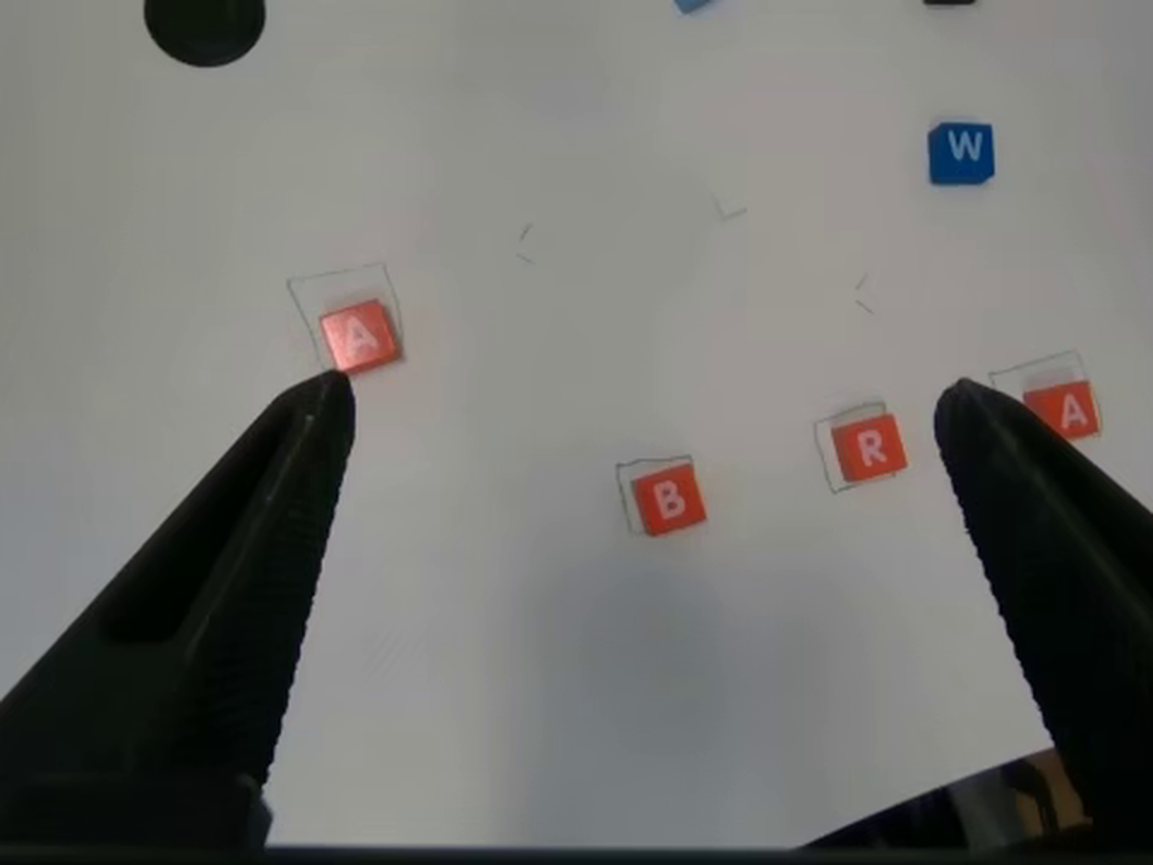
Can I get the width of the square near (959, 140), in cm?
Approximately 3.4 centimetres.

